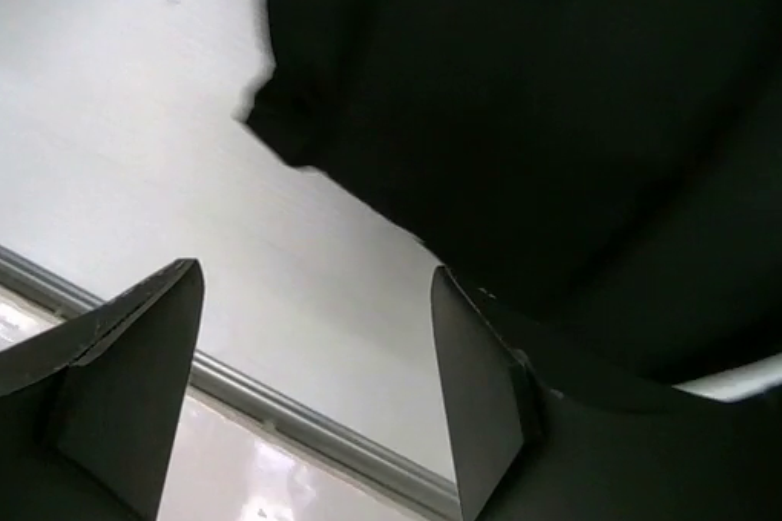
[INFO] lateral gap from the gripper to the clothing at 552,45: Right 0.08 metres.
[INFO] the clothing at 552,45 forward separation from the jaw tips along the tool axis: 0.10 metres.
